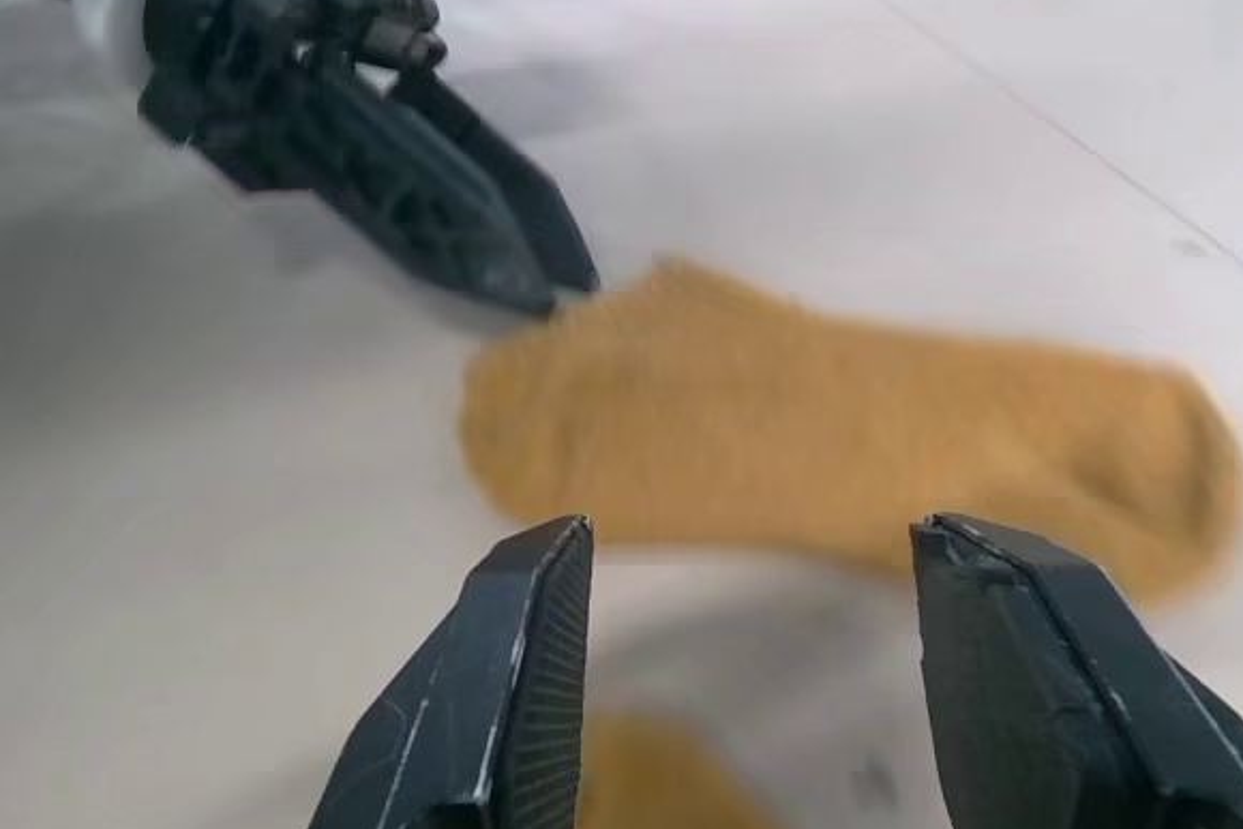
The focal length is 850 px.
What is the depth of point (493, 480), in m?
0.182
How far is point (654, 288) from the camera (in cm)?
22.3
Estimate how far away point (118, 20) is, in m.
0.180
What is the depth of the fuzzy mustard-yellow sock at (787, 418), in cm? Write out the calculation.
Physical size ≈ 18.1 cm
Edges: (467, 382), (1242, 471)
Size in the image = √((1242 - 467)² + (471 - 382)²) = 780 px
Distance from the camera = focal length · physical size / size in the image = 850 · 18.1 / 780 = 19.7 cm
